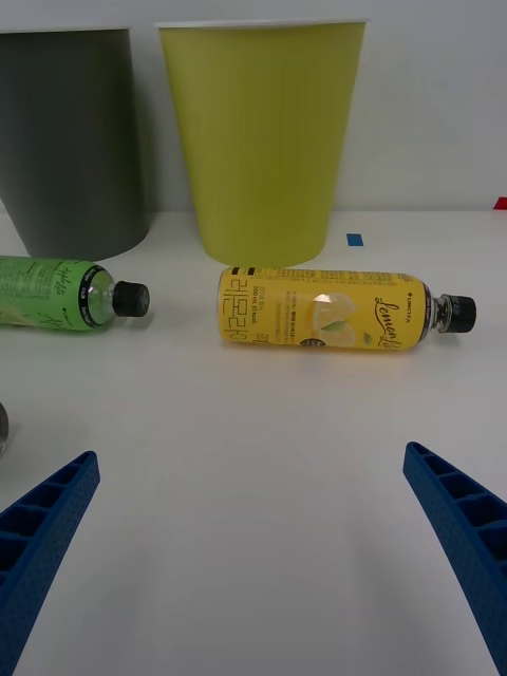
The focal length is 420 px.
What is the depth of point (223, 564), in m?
0.219
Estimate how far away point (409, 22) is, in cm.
47.1
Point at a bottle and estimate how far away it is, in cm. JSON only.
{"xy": [324, 308], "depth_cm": 32.1}
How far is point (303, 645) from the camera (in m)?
0.190
